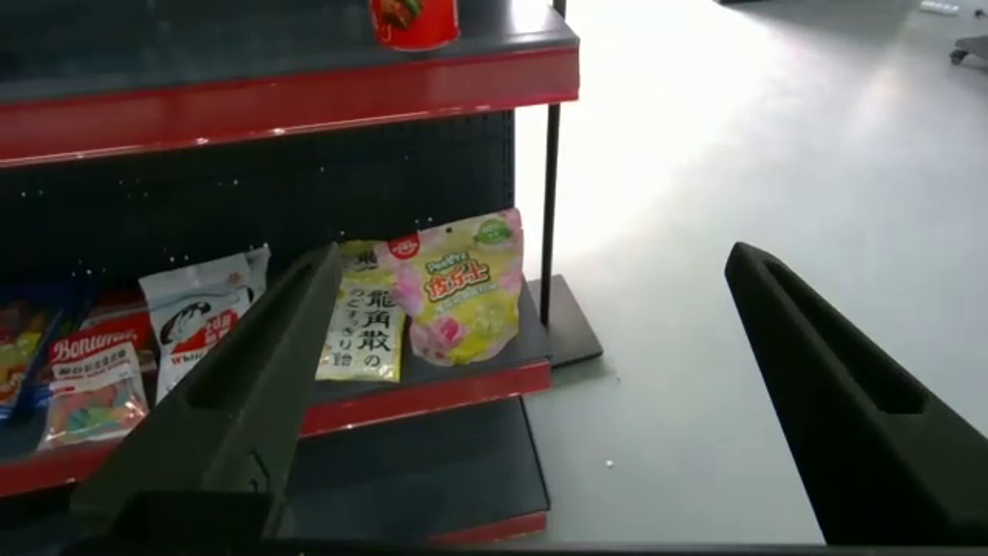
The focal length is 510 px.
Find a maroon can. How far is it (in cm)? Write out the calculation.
Pixel: (426, 30)
Edges: (374, 25), (457, 25)
Size in the image = 457 - 374 = 83 px
Actual size ≈ 6.0 cm
Depth = focal length · actual size / size in the image = 510 · 6.0 / 83 = 36.9 cm
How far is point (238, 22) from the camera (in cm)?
44.0
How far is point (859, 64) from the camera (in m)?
2.46
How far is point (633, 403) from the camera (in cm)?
127.1
